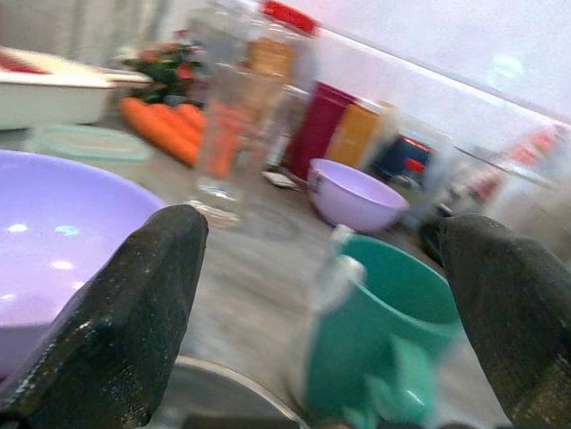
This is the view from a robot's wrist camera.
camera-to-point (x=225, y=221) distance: 36.1 centimeters
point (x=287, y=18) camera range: 59.0 centimeters
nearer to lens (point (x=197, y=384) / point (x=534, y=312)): Point (x=534, y=312)
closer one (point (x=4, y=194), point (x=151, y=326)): Point (x=151, y=326)
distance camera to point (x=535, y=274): 6.5 centimeters
